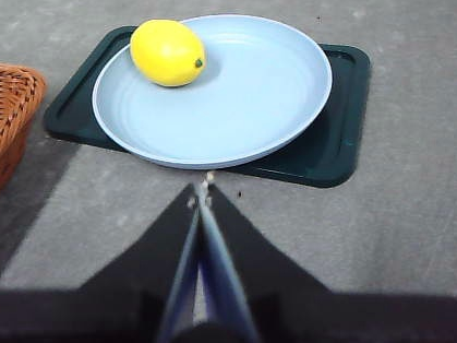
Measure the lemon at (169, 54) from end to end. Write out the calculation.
Physical span ~ 6.5 cm
Endpoints: (141, 26), (194, 79)
Span in pixels = sqrt((194 - 141)**2 + (79 - 26)**2) = 75 px
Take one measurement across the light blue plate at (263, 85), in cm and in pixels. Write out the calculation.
Physical span ~ 19.1 cm
Endpoints: (93, 92), (329, 92)
Span in pixels = 329 - 93 = 236 px
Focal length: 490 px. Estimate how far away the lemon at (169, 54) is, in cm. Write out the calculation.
Distance from the camera = focal length * physical span / span in pixels = 490 * 6.5 / 75 = 42.5 cm
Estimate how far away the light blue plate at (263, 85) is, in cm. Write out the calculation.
Distance from the camera = focal length * physical span / span in pixels = 490 * 19.1 / 236 = 39.7 cm
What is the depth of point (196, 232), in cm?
10.7
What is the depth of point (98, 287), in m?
0.077
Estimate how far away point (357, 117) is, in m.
0.388
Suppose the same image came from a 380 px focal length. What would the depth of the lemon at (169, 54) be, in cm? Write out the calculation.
Distance from the camera = focal length * physical span / span in pixels = 380 * 6.5 / 75 = 32.9 cm
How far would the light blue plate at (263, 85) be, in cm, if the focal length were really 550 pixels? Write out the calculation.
Distance from the camera = focal length * physical span / span in pixels = 550 * 19.1 / 236 = 44.5 cm
